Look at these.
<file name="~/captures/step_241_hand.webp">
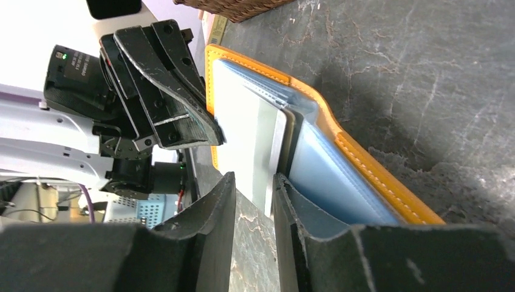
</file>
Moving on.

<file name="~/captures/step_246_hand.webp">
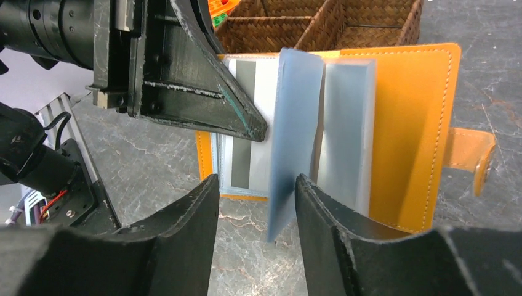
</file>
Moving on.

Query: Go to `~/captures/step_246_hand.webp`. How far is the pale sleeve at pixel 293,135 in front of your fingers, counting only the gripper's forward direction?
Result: Measured along the approach axis, the fingertips are short of the pale sleeve at pixel 293,135 by 11 millimeters.
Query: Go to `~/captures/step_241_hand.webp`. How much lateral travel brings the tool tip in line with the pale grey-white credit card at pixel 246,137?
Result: The left-right offset of the pale grey-white credit card at pixel 246,137 with respect to the end effector is 4 millimeters left.
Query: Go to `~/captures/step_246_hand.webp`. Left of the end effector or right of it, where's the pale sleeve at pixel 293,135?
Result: The pale sleeve at pixel 293,135 is positioned to the gripper's right.
